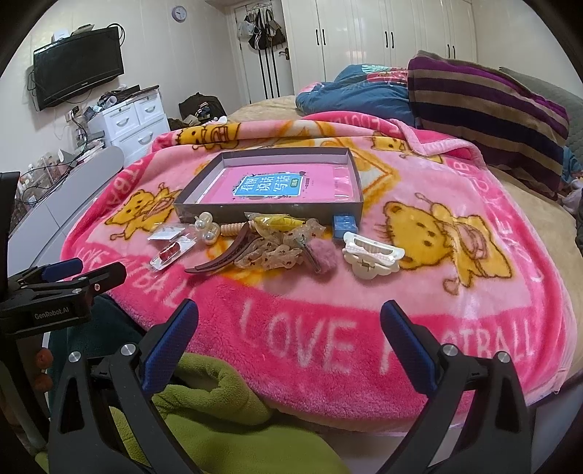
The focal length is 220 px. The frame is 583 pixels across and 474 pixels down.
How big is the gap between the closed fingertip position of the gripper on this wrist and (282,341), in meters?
0.099

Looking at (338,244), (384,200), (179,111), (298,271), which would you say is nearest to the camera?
(298,271)

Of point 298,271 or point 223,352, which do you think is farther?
point 298,271

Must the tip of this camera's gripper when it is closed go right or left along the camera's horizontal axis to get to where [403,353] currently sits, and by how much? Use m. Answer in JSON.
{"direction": "right", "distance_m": 0.048}

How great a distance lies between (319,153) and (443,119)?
0.410m

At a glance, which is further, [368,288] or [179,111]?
[179,111]

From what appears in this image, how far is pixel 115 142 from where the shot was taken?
39.00 inches

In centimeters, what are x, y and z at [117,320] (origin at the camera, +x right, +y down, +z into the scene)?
(-21.9, 10.0, 20.7)

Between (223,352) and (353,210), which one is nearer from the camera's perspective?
(223,352)

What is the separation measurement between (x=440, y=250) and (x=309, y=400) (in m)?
0.241

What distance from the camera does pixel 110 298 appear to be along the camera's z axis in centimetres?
23.1

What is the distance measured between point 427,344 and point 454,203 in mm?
379

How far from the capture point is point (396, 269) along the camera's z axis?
23.9 centimetres

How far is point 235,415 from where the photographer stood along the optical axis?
154 millimetres

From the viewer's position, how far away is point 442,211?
1.052 ft

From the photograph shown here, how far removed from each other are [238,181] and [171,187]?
0.599ft

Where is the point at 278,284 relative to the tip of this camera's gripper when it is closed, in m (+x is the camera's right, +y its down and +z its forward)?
(-0.015, 0.014, 0.124)

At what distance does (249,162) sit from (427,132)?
51.4cm

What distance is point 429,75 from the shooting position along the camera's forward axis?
0.419m

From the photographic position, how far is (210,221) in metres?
0.308

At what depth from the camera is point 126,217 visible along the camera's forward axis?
1.303 feet

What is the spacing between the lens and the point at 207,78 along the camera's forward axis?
2.125 m

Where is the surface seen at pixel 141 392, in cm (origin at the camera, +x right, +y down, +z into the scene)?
(-4.5, 4.5, 4.4)

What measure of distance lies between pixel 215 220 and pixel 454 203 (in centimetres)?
42.6

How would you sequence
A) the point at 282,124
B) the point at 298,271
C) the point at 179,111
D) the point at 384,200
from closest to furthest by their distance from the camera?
the point at 298,271, the point at 384,200, the point at 282,124, the point at 179,111

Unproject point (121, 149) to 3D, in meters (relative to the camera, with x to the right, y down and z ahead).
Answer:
(-1.088, -0.589, 1.052)

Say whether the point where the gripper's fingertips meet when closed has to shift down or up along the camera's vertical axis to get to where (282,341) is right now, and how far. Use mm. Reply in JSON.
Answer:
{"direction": "down", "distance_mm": 62}
